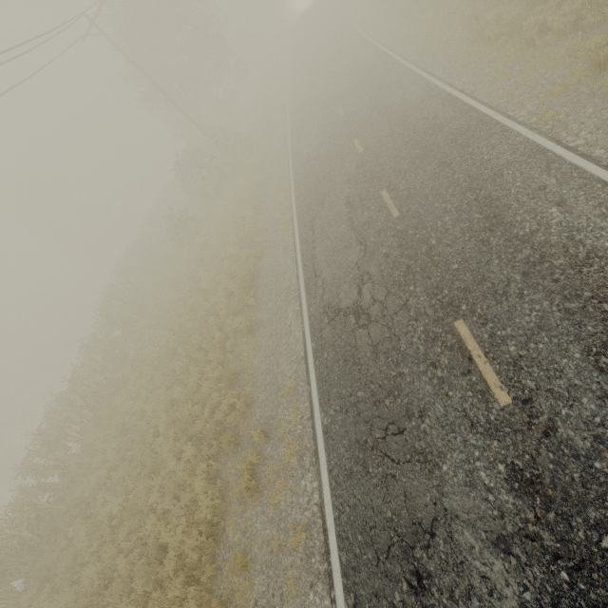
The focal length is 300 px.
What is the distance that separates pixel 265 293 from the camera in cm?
1172

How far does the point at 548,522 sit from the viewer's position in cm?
388

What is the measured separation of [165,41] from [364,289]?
3483cm

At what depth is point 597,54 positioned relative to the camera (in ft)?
24.1

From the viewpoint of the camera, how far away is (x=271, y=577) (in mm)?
5910

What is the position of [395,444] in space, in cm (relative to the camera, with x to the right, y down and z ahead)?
(168, 257, 557)

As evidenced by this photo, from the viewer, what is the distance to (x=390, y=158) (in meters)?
10.8

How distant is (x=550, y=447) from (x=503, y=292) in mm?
2757

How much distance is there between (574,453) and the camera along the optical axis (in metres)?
4.07

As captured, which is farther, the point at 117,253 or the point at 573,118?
the point at 117,253

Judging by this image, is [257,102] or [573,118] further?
[257,102]

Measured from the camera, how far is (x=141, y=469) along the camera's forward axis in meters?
10.3

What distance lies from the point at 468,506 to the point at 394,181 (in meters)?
8.85

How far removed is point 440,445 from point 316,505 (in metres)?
2.80

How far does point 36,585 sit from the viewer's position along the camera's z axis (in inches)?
391

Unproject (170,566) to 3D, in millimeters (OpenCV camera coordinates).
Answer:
(-3171, 6241, 7223)

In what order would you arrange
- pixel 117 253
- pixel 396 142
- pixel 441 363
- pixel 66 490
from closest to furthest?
pixel 441 363 → pixel 396 142 → pixel 66 490 → pixel 117 253

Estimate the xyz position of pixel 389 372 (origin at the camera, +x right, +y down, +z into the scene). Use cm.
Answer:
(181, 145, 639)

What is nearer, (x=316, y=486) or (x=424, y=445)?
(x=424, y=445)

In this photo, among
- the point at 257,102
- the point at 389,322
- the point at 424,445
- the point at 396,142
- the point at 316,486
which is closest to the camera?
the point at 424,445
